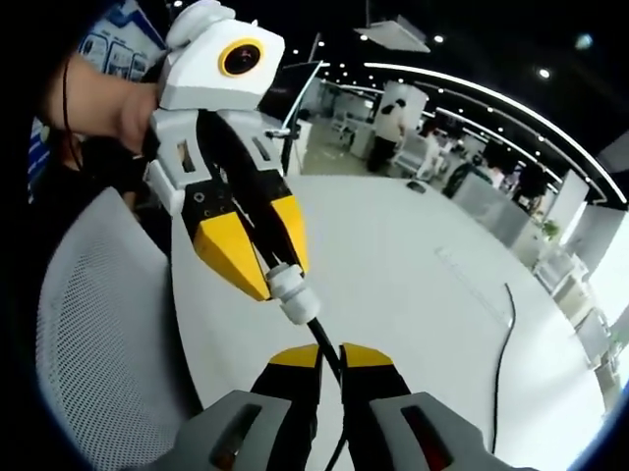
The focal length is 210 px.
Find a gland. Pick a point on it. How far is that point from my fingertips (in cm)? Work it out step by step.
Where the fingertips would meet: pixel (330, 339), depth ≈ 12.5 cm
Gland: pixel (288, 289), depth ≈ 10.2 cm
Forward = object depth - fingertip depth = 10.2 - 12.5 = -2.3 cm
Right of the fingertips ≈ -2.2 cm
Down from the fingertips ≈ -3.9 cm
Distance = sqrt(forward^2 + right^2 + down^2) = sqrt((-2.3)^2 + (-2.2)^2 + (-3.9)^2) = 5.0 cm
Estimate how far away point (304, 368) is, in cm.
7.6
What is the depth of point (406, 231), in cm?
54.6
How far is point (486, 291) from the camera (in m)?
0.424
